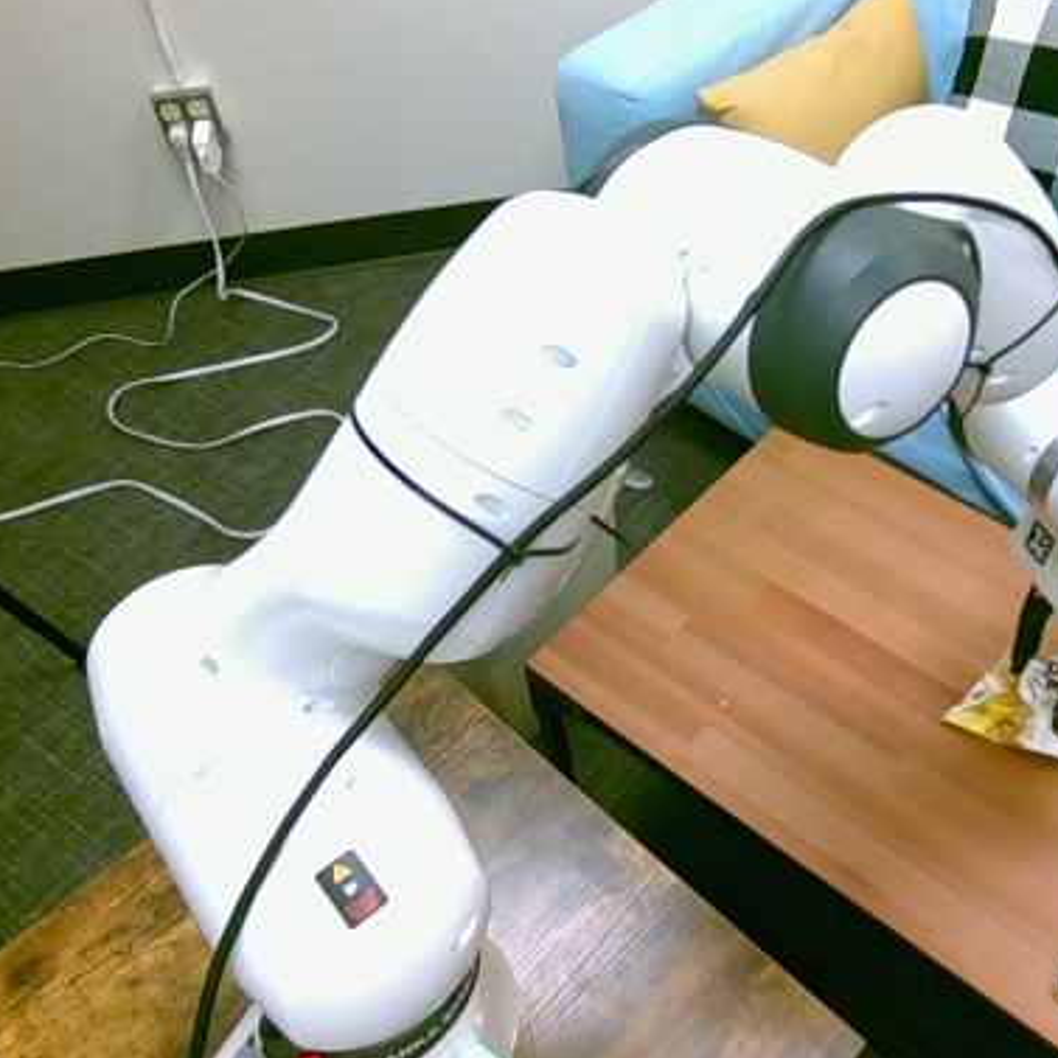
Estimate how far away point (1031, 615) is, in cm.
98.8
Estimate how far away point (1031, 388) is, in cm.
60.0
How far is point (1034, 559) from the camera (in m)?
0.971
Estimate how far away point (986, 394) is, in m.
0.601
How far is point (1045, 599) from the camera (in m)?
0.969
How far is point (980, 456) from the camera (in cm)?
82.8
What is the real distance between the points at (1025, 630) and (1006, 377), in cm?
47.4
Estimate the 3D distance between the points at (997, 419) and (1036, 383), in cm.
21.1
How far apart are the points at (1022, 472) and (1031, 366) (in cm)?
22.5
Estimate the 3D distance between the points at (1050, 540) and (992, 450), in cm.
18.2
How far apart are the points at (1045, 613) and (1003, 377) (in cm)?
45.3
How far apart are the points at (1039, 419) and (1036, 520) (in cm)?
20.7
